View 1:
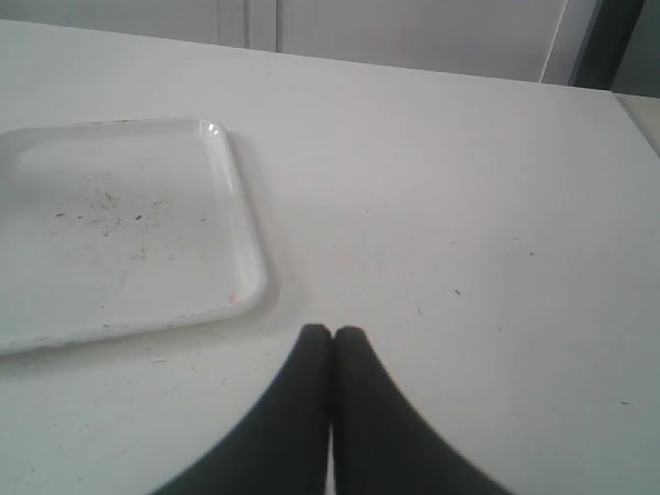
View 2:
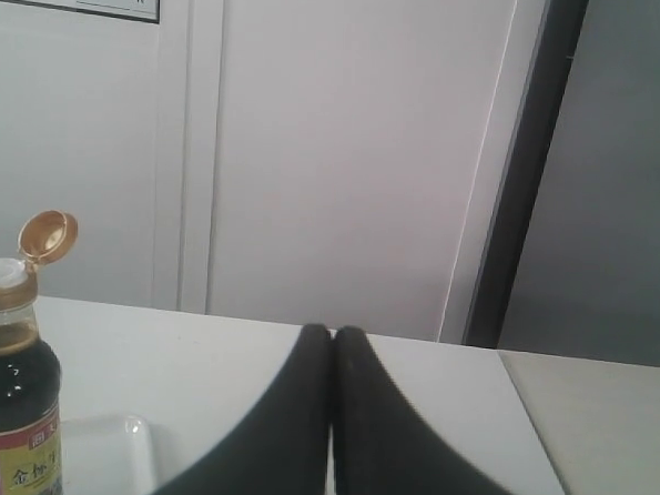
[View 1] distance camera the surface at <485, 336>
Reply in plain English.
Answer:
The surface at <485, 336> sits about 341 millimetres away.
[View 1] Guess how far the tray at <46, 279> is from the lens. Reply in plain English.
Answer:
About 351 millimetres from the camera.
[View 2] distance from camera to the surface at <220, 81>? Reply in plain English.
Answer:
Maybe 1080 millimetres.
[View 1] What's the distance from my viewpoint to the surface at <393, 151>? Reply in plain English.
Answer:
514 millimetres from the camera.
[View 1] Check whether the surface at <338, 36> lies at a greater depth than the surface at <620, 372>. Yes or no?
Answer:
Yes.
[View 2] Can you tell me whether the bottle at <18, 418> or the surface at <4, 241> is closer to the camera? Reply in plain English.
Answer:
It's the bottle at <18, 418>.
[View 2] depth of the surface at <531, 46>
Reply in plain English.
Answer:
The depth is 1042 millimetres.
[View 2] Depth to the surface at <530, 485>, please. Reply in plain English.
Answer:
I'd estimate 566 millimetres.
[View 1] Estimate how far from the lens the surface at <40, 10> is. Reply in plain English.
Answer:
Somewhere near 1138 millimetres.
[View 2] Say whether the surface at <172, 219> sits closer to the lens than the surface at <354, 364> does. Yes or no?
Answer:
No.
